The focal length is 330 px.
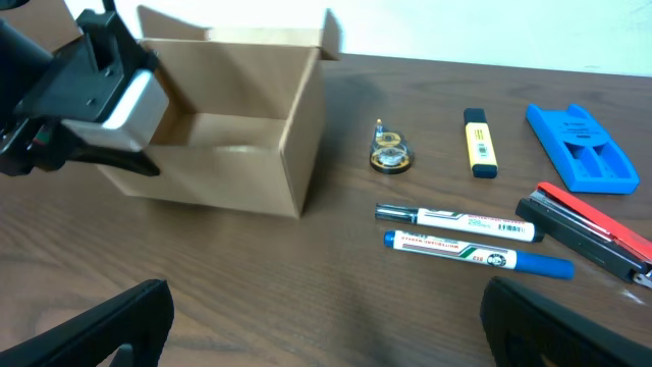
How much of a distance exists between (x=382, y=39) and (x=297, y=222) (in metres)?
0.42

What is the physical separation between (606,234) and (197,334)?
322 mm

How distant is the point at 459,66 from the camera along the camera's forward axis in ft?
1.78

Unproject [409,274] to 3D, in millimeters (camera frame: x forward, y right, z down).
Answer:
(265, 69, 75)

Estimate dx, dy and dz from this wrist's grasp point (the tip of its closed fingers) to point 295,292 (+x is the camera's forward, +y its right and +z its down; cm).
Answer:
(16.6, -2.1, 5.2)

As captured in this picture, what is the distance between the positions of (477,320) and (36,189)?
18.97 inches

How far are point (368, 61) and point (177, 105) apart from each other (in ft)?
1.12

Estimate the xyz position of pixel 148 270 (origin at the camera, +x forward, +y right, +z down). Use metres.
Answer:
(0.287, -0.153, 0.078)

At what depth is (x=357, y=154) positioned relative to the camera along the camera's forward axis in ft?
1.27

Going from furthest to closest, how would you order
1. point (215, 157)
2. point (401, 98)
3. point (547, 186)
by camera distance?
point (401, 98) → point (547, 186) → point (215, 157)

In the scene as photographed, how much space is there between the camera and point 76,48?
204 millimetres

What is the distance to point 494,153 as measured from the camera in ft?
1.14

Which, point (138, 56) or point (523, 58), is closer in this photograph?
point (138, 56)

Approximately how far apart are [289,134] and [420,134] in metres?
0.21

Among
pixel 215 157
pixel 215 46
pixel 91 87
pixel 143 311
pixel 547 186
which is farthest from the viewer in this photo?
pixel 215 46

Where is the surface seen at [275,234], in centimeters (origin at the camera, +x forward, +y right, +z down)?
(30.7, -4.4, 4.9)

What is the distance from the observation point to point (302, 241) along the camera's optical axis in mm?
299

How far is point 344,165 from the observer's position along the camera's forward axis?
0.37 metres

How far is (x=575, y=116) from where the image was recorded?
0.38 meters

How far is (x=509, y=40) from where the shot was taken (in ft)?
1.68

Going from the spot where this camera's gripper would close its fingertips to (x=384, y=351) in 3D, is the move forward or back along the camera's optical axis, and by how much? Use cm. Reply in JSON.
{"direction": "forward", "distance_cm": 12.9}

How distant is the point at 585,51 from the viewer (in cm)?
48.4

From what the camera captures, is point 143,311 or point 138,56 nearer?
point 143,311

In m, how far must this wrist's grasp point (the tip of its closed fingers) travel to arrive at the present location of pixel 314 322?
0.16

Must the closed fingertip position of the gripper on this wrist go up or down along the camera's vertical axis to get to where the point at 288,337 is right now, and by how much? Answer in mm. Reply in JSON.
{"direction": "down", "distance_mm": 76}

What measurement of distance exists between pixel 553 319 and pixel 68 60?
0.27 meters

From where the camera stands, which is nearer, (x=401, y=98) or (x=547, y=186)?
(x=547, y=186)
